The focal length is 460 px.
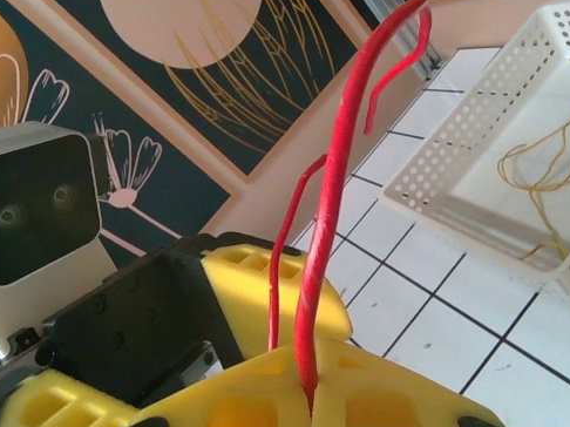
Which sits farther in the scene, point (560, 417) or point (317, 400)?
point (560, 417)

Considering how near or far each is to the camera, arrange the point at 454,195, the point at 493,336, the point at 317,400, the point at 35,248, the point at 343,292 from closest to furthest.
the point at 317,400, the point at 35,248, the point at 493,336, the point at 454,195, the point at 343,292

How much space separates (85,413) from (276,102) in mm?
720

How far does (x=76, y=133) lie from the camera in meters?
0.157

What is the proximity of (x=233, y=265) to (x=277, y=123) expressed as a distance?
65.1 centimetres

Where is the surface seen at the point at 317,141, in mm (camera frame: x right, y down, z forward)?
(59, -131, 839)

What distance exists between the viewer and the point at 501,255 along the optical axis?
1.288ft

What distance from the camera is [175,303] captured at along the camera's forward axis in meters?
0.193

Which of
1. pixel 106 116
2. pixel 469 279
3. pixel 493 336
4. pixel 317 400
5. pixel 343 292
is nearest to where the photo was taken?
pixel 317 400

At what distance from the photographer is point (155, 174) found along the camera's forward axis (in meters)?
0.746

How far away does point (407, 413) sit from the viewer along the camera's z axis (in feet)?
0.226

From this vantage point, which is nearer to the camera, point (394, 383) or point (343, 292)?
point (394, 383)

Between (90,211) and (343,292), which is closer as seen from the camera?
(90,211)

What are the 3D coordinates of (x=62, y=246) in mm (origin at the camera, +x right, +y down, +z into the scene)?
(-76, 11, 160)

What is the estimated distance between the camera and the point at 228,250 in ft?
0.618

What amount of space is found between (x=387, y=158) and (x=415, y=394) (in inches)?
27.73

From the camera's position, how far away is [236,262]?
0.185 meters

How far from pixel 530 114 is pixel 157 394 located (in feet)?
1.885

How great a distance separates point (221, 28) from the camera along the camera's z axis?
2.391 feet

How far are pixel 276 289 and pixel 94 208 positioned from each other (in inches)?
2.81

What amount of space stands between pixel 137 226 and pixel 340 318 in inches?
25.74

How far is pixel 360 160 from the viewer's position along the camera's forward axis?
809 millimetres

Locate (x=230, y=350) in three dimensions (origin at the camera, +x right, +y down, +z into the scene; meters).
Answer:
(-0.023, 0.057, 0.195)
